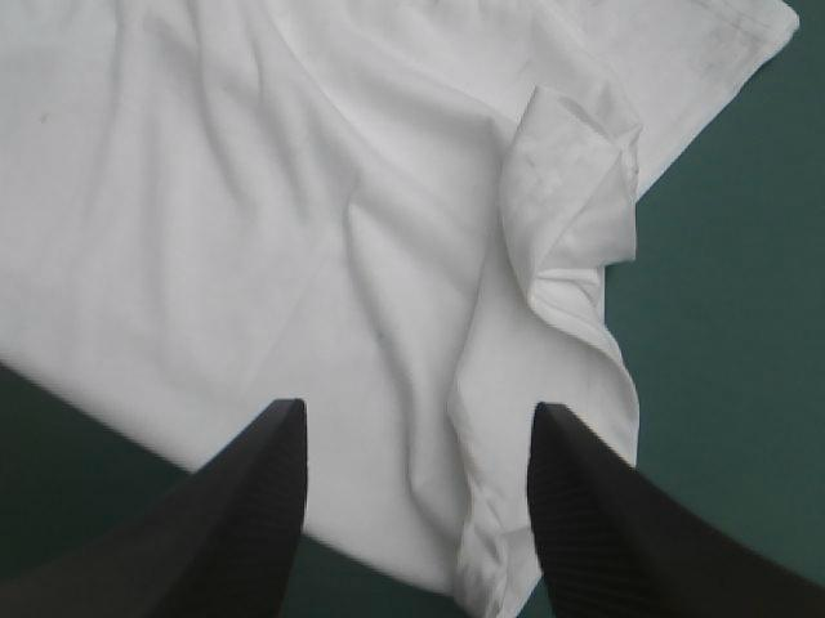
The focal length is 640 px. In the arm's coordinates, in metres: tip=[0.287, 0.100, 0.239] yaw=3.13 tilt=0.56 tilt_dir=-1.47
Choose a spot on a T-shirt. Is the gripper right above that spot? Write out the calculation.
T-shirt: pixel (258, 219)
Going straight down, the gripper lands at: (436, 424)
Offset right in the image ≈ -0.085 m
Offset up in the image ≈ 0.093 m
Image right, in the arm's axes = (cos(yaw), sin(yaw)) = (cos(3.13), sin(3.13)) = (-1.000, 0.012)
Image up, in the arm's axes = (-sin(yaw), cos(yaw)) = (-0.012, -1.000)
Move = offset right · image right + offset up · image up = -0.085 · (-1.000, 0.012) + 0.093 · (-0.012, -1.000) = (0.084, -0.094) m
Goal = tip + move = (0.287, 0.100) + (0.084, -0.094) = (0.371, 0.006) m
Length of the move = √(0.084² + (-0.094)²) = 0.126 m
Lined up (within 0.02 m)? 0.126 ≥ 0.02, so no
